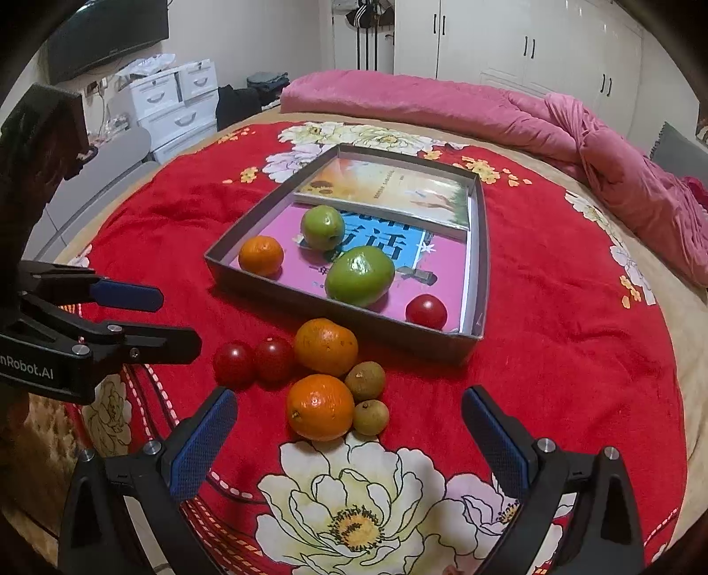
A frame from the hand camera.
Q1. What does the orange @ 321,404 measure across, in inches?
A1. About 1.5 inches

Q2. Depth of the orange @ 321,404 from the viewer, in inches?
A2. About 5.6 inches

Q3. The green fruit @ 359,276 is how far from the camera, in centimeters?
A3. About 18.6 centimeters

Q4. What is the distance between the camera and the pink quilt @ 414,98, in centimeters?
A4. About 56.9 centimeters

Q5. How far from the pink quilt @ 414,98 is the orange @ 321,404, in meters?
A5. About 0.787 meters

